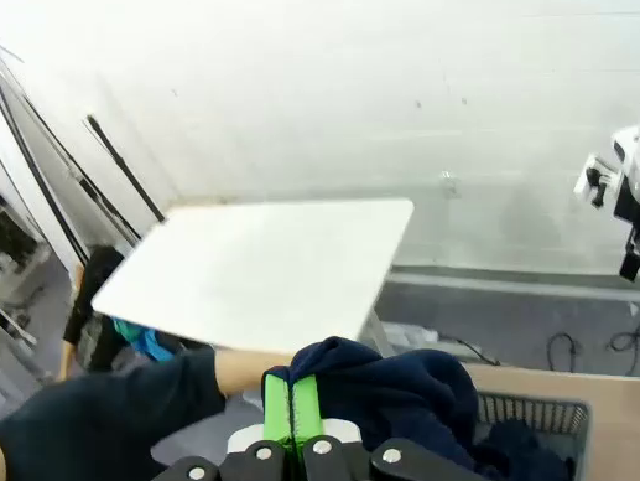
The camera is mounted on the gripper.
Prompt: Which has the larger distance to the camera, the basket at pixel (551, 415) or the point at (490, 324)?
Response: point at (490, 324)

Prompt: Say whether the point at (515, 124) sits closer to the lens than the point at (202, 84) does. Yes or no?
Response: Yes.

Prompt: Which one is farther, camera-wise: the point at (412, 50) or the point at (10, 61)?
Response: point at (10, 61)

